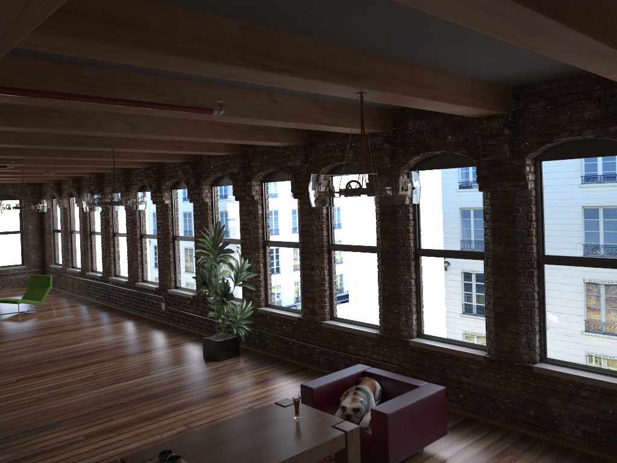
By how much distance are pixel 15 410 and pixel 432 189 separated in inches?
218

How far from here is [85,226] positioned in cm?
1387

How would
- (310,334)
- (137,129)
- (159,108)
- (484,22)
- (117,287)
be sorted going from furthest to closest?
1. (117,287)
2. (310,334)
3. (137,129)
4. (159,108)
5. (484,22)

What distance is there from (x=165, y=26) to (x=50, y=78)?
147 cm

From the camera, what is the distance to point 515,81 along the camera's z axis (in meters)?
4.92

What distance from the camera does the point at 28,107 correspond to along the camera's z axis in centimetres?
496

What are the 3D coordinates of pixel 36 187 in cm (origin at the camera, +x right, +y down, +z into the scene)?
(-828, -58, 1624)

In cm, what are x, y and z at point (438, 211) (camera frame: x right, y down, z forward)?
(149, 6, 613)

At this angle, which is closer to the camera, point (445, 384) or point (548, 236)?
point (548, 236)

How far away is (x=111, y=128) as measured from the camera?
5.49 meters

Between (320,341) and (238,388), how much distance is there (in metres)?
1.29

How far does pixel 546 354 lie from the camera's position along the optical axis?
17.2ft

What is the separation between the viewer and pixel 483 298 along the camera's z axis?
18.8ft

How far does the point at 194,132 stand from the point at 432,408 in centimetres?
385

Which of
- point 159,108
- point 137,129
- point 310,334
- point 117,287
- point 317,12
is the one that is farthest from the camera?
point 117,287

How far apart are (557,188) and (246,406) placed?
13.5 ft

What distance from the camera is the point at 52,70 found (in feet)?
12.2

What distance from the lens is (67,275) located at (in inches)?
582

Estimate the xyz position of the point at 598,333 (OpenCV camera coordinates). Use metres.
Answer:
(2.65, 1.16, 4.89)

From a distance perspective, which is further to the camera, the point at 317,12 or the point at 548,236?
the point at 548,236

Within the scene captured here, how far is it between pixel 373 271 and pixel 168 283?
5291mm

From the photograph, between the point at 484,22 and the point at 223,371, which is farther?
the point at 223,371

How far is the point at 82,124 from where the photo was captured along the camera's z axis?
17.4 ft
